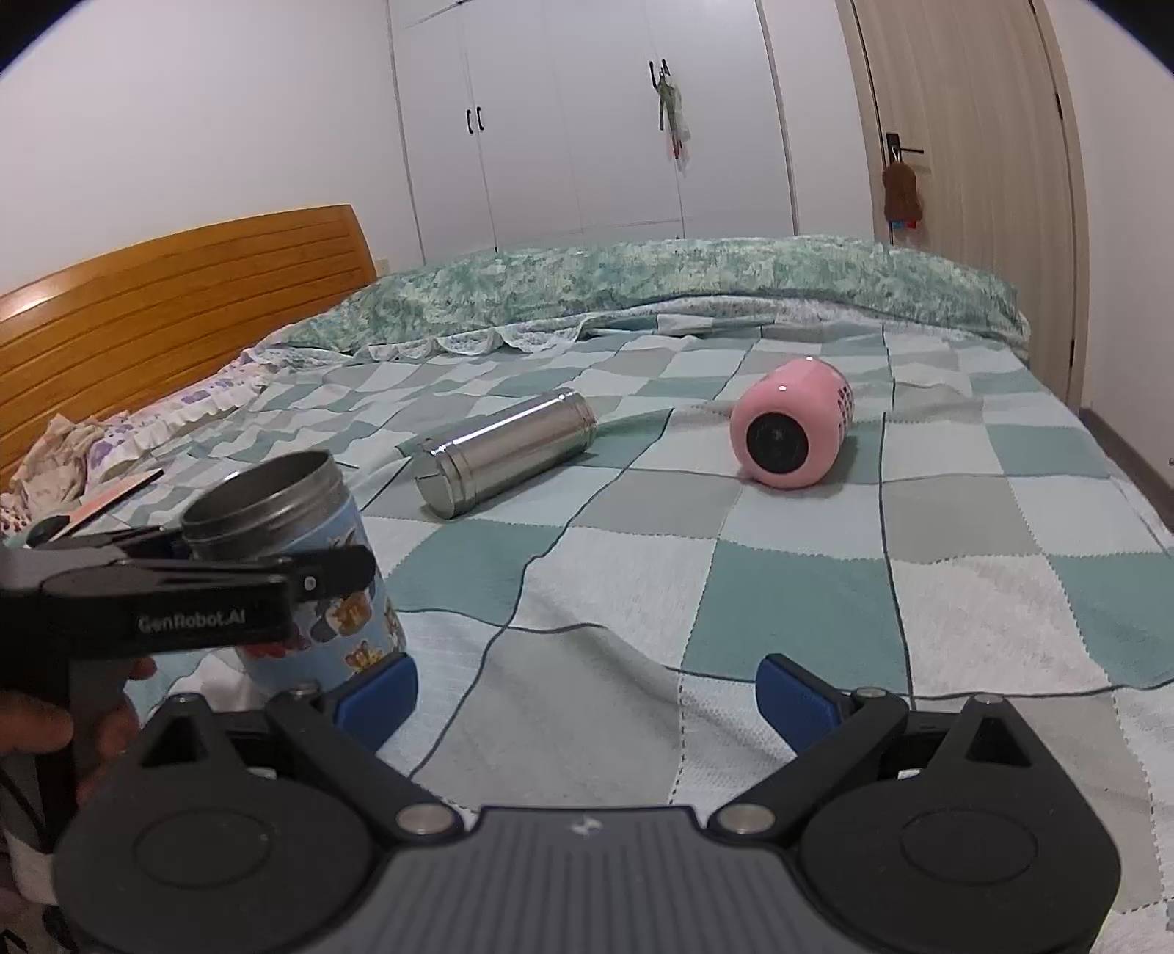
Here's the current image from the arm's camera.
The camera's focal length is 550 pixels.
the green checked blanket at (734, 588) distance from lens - 27.2 centimetres
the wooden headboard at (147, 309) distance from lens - 110.4 centimetres
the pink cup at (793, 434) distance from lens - 34.6 centimetres
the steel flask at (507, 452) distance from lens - 41.3 centimetres
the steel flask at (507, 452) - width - 6.1 centimetres
